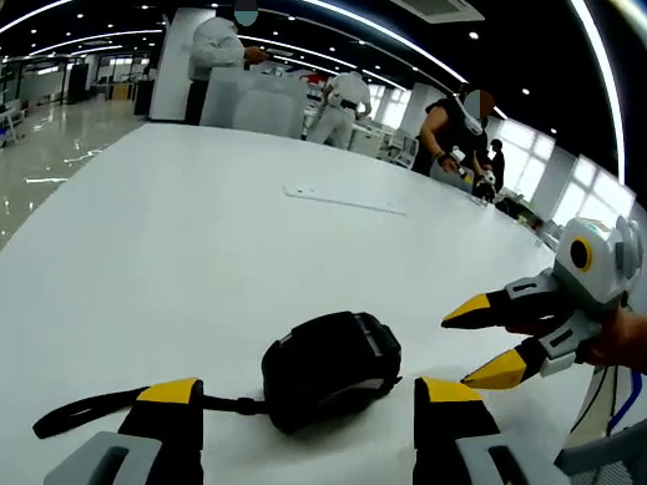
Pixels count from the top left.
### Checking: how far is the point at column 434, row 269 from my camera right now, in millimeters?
around 429 mm

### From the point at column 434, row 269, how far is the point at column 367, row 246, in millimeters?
around 130 mm

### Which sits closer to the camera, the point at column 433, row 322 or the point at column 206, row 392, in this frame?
the point at column 206, row 392

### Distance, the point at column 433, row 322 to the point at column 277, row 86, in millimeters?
around 1081 mm

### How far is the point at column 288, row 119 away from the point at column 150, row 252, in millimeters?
around 974 mm

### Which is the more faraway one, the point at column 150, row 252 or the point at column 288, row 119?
the point at column 288, row 119

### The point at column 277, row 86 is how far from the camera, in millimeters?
around 980 mm

